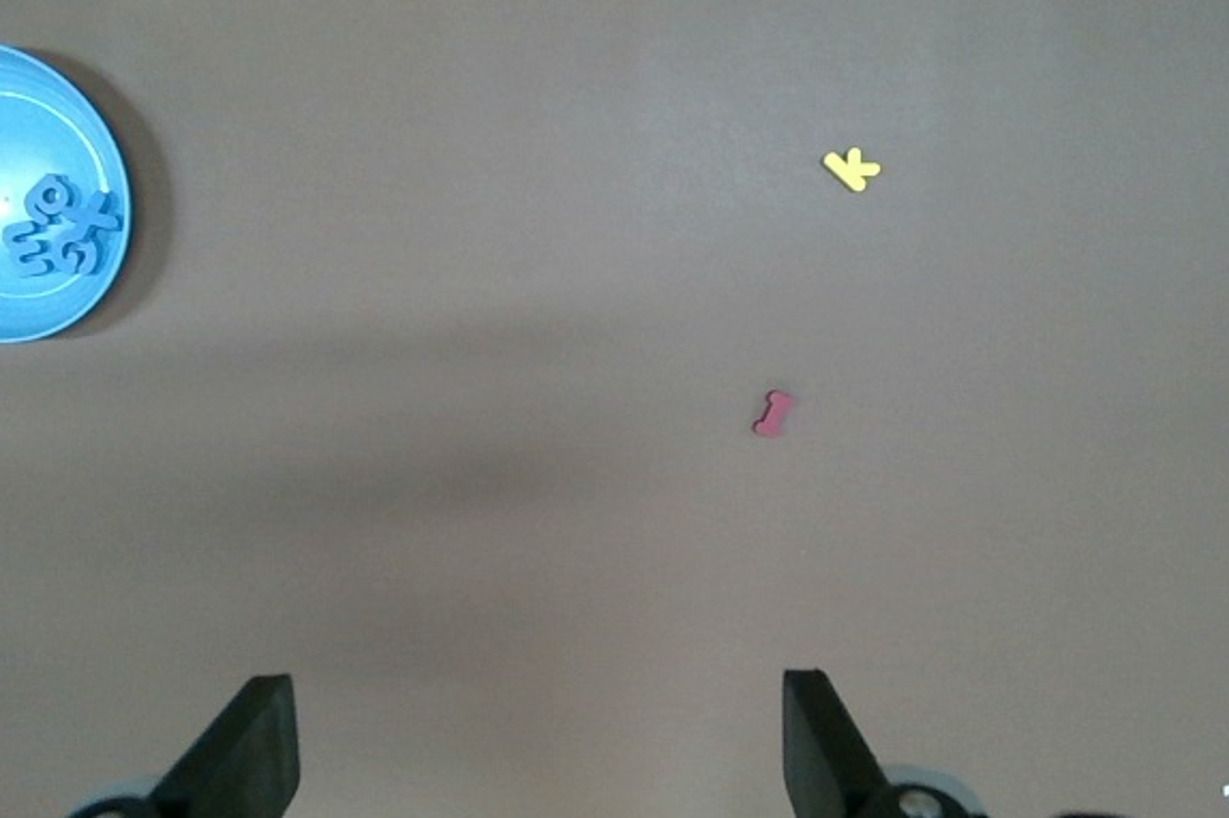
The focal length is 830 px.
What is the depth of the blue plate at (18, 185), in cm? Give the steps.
Physical span ≈ 19.0 cm
Edges: (18, 52), (18, 339)
Apparent span = 339 - 52 = 287 px
Distance = focal length · physical span / apparent span = 830 · 19.0 / 287 = 54.9 cm
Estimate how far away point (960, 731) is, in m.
0.63
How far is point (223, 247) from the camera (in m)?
0.57
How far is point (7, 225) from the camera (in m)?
0.57
